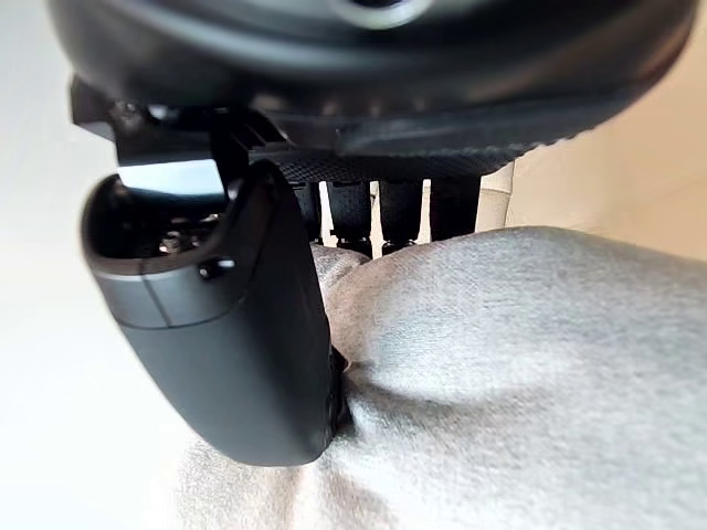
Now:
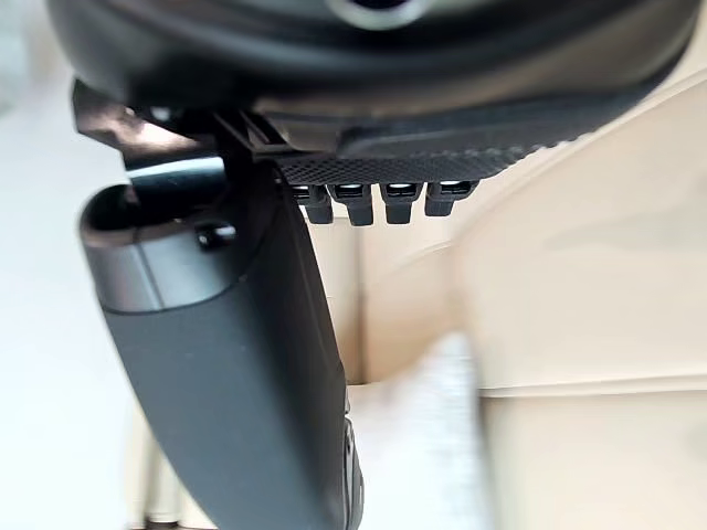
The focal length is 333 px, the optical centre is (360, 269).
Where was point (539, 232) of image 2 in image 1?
[593, 221]
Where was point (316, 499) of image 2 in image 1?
on the gripper
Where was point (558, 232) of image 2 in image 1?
[607, 223]
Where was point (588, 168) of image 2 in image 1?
[642, 178]
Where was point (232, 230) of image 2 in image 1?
on the gripper
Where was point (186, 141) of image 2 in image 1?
moved
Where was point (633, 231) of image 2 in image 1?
[657, 229]
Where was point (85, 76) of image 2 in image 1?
on the gripper
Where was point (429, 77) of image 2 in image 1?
on the gripper
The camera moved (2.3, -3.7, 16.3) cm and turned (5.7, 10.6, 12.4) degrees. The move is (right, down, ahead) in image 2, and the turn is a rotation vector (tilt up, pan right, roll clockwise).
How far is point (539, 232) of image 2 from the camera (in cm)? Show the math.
Match in image 1: (593, 221)
Lens distortion: small
Without the rotation = (593, 221) rotated by (-5.7, -10.6, -12.4) degrees = (499, 220)
Parallax in x = 499 - 539 = -40 px
Pixels from centre = 499 - 360 = 139 px
Depth = (focal length * move right - pixels from centre * move ahead) / parallax = (333 * 2.3 - 139 * 16.3) / (-40) = (765.9 - 2265.7) / (-40) = -1499.8 / (-40) = 37.5 cm
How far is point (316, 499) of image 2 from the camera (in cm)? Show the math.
Match in image 1: it moves with the camera, so can't triangulate
Depth: about 7.2 cm
